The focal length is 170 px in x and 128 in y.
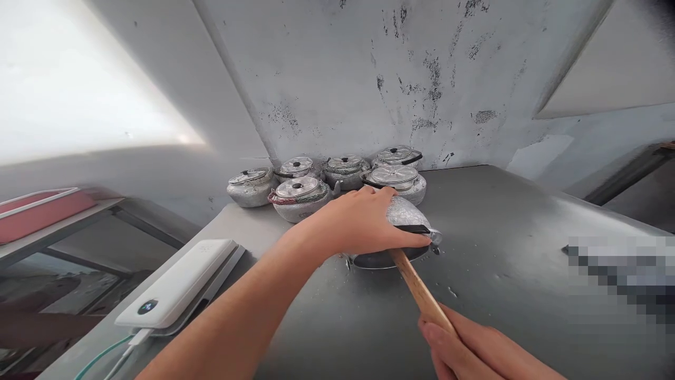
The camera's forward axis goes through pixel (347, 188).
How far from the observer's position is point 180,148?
1.778ft

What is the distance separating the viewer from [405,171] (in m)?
0.375

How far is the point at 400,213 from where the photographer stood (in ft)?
0.692

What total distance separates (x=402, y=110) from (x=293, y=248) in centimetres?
53.9

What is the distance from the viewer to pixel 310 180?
410 mm

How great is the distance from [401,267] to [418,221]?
7.6 centimetres

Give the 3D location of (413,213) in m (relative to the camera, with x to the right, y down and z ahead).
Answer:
(0.087, 0.044, 0.219)

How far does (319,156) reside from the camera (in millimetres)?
581

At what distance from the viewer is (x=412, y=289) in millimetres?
179

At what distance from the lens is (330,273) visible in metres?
0.277

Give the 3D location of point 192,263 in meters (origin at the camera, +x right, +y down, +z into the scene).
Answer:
(-0.246, 0.158, 0.265)

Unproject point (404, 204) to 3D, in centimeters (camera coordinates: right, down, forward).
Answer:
(8.0, 3.0, 23.2)

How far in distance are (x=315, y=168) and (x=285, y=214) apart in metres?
0.209

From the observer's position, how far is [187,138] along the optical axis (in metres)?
0.520

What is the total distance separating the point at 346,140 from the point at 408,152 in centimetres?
20.2

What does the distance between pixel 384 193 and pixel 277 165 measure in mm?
504

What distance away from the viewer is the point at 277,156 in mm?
585

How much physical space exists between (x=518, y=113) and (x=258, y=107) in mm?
742
